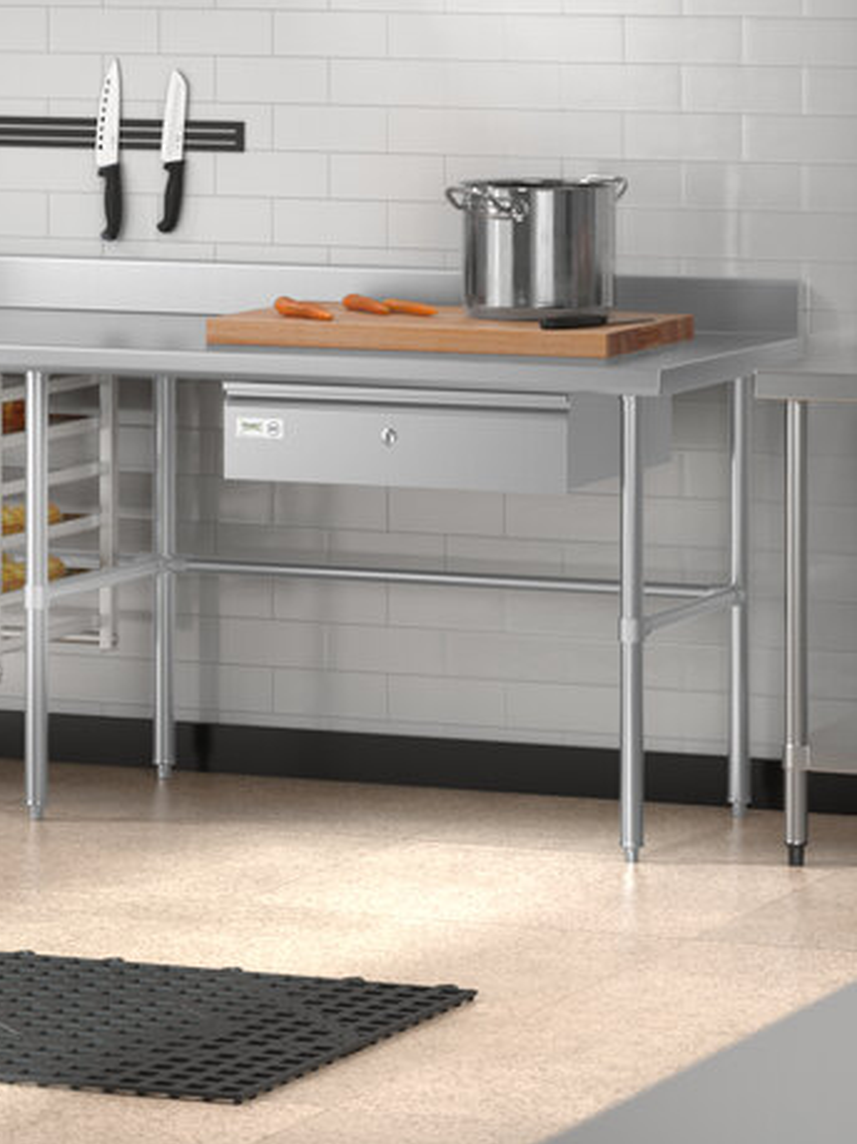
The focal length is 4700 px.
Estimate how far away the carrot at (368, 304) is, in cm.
867.9
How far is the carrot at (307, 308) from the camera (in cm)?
869.6
